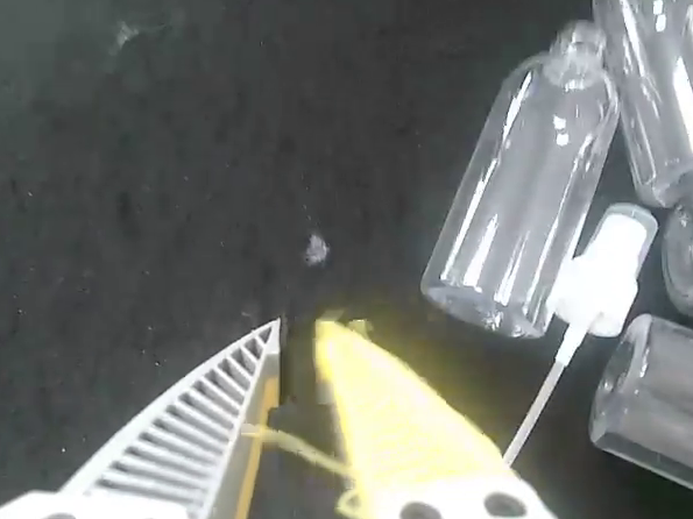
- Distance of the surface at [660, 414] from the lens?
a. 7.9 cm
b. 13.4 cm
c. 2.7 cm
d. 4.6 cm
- b.
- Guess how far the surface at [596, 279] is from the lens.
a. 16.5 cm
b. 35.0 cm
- a.
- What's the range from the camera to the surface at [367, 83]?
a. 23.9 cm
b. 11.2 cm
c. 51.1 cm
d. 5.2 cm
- a.
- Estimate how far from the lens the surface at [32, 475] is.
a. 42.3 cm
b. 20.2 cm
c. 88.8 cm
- b.
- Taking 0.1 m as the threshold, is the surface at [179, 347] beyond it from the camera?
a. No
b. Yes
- b.
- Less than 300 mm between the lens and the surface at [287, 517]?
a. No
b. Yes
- b.
